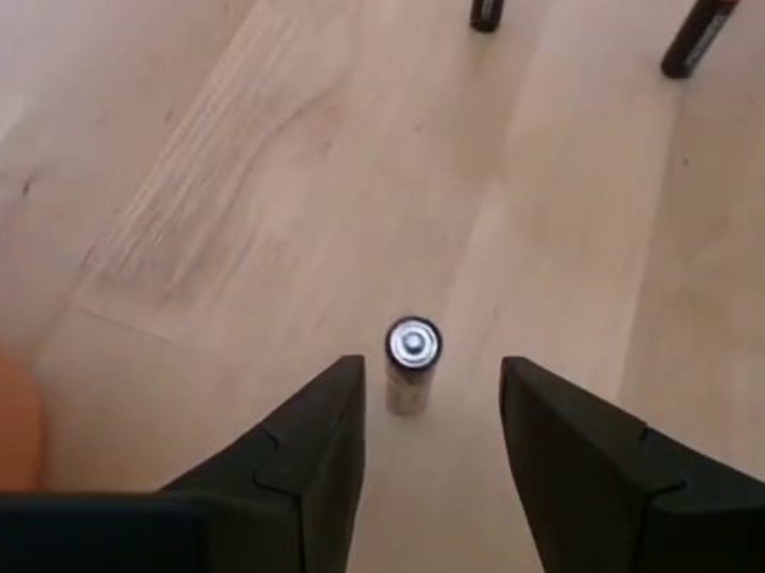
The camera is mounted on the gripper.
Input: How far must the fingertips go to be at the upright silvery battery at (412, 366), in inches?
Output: 0.6
